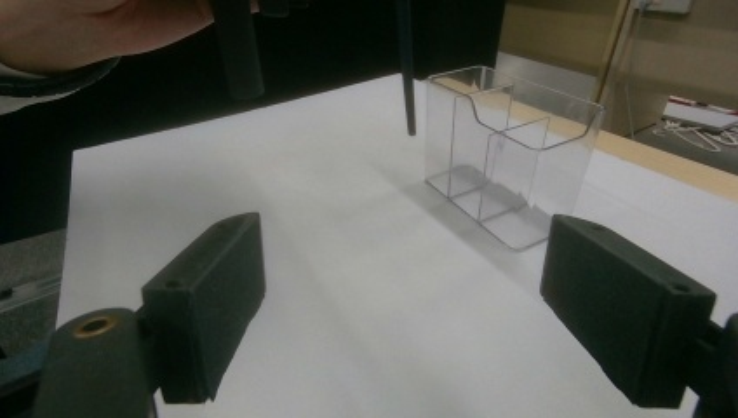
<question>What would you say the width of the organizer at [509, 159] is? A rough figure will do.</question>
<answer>Approx. 5 inches.</answer>
